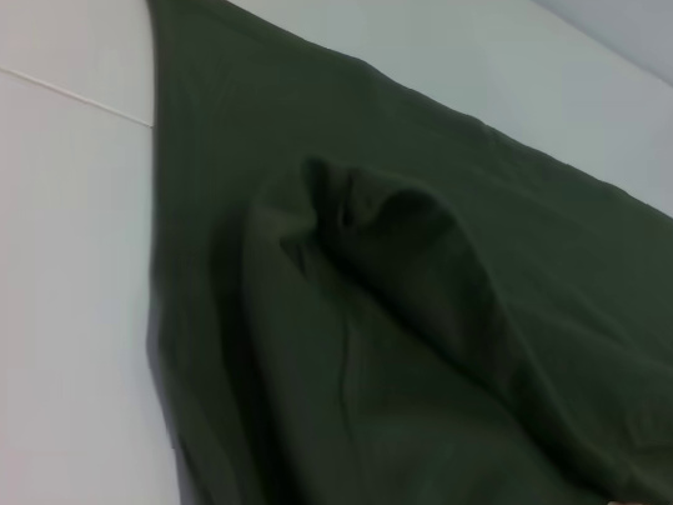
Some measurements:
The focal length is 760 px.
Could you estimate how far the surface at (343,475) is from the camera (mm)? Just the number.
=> 225
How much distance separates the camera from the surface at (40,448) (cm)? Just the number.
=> 18.6
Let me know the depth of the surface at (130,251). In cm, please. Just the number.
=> 25.3
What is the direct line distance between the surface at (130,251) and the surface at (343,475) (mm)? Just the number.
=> 101
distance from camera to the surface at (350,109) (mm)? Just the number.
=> 429
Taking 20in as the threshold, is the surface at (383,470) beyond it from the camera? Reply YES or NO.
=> NO
